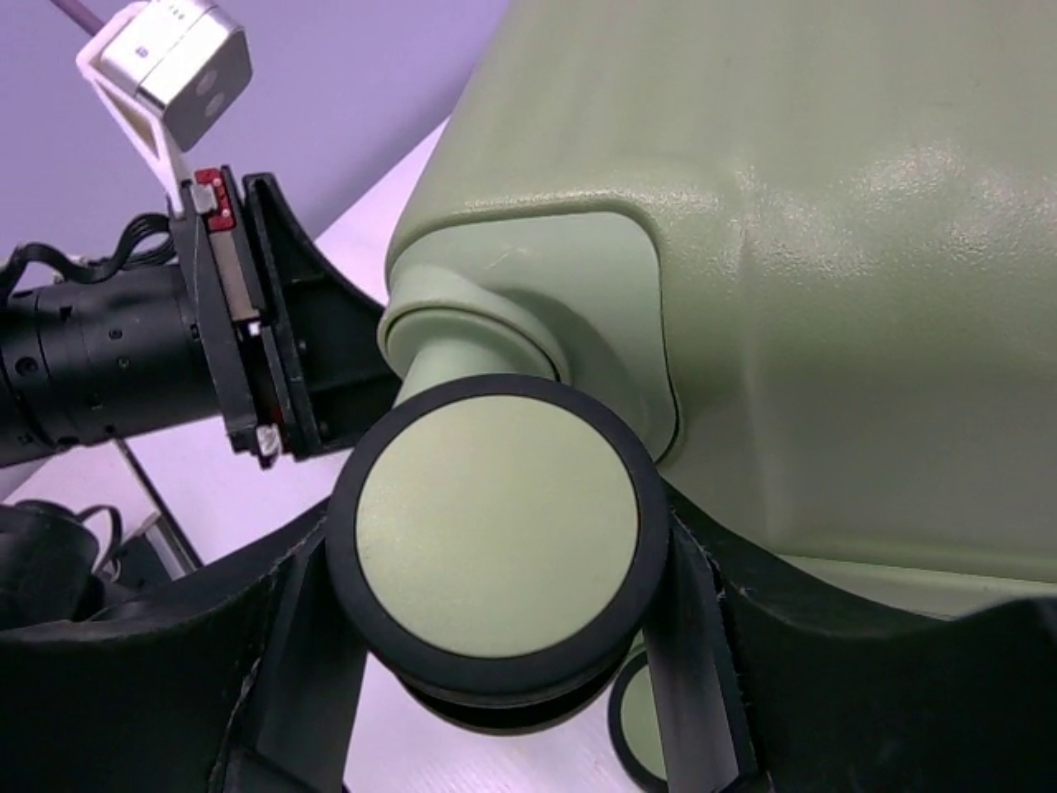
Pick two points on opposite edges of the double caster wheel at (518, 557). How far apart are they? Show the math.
Real size: about 5.0 cm
Edges: (339, 478), (642, 613)
Apparent size = sqrt((642 - 339)^2 + (613 - 478)^2) = 332 px
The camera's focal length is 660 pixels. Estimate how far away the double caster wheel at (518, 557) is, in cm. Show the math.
Depth = focal length * real size / apparent size = 660 * 5.0 / 332 = 9.9 cm
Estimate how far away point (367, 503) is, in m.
0.100
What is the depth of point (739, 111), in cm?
12.6
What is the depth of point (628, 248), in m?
0.121
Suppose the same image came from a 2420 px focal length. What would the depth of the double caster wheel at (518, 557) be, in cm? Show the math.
Depth = focal length * real size / apparent size = 2420 * 5.0 / 332 = 36.4 cm
